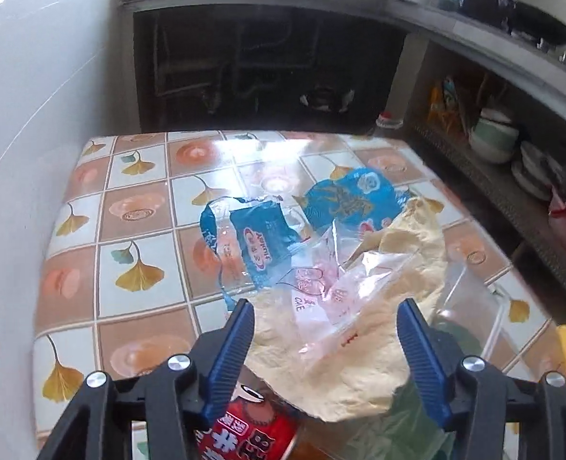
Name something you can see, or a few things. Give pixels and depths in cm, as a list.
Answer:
- brown paper bag (370, 358): 12.1 cm
- red can (249, 445): 12.3 cm

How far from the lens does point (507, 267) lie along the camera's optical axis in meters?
0.304

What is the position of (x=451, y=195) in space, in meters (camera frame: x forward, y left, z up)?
(0.404, -0.260, 0.055)

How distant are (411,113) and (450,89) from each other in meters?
0.175

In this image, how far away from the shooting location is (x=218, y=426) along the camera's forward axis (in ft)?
0.422

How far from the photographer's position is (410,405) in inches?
5.54

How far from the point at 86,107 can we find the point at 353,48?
3.714 feet

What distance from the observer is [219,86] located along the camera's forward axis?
1.212 meters

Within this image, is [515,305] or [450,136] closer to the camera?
[515,305]

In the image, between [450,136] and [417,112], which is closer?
[450,136]

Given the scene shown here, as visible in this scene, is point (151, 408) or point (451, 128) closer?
point (151, 408)

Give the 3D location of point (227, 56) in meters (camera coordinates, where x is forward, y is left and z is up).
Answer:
(1.100, 0.261, 0.737)

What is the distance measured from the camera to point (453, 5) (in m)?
0.652

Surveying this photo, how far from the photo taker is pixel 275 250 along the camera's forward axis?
0.824 ft

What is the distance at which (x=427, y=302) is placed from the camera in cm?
13.3

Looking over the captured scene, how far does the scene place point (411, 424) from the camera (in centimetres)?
13.1

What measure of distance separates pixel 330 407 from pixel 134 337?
179 millimetres
